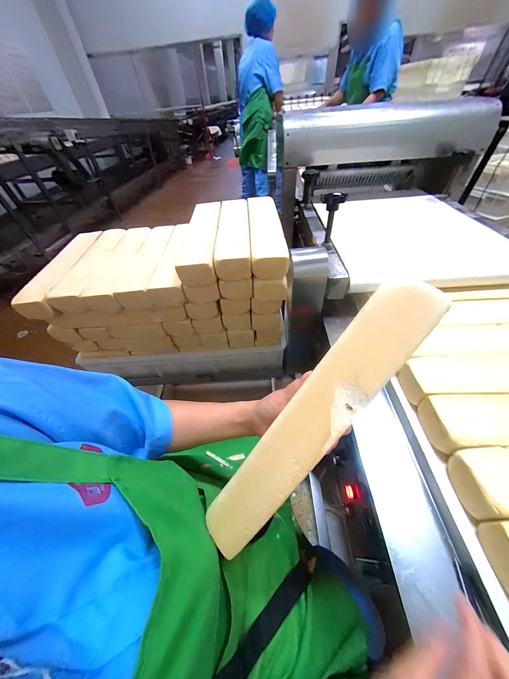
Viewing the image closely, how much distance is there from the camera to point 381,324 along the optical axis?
0.647 ft

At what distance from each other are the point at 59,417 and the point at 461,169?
128.5 centimetres

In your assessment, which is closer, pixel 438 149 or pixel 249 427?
pixel 249 427

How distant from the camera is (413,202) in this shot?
81.1 cm

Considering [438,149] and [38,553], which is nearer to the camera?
[38,553]

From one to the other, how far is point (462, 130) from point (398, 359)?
0.999m

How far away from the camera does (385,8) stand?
1411mm

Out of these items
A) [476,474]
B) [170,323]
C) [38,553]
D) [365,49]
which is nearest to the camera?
[38,553]

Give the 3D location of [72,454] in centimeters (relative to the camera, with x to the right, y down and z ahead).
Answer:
(-16.8, 10.6, 20.5)

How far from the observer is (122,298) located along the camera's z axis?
1.661 ft

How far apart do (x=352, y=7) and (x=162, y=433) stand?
7.384 feet

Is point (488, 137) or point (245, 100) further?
point (245, 100)

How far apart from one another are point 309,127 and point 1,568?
108.7 centimetres

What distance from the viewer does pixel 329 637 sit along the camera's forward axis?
0.374 metres

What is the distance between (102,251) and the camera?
0.631m

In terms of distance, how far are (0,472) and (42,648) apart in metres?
0.112

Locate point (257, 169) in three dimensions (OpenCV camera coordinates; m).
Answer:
(0.027, -1.540, 2.010)

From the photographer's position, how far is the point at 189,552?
0.739 ft

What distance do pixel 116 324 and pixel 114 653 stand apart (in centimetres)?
55.6

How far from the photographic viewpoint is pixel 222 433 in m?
0.331

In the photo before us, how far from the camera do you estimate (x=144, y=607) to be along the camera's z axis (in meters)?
0.186

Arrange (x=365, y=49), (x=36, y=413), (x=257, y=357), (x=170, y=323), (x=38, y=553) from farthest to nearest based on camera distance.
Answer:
(x=365, y=49), (x=257, y=357), (x=170, y=323), (x=36, y=413), (x=38, y=553)

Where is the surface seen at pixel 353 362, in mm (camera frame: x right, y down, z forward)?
(96, 22, 214)
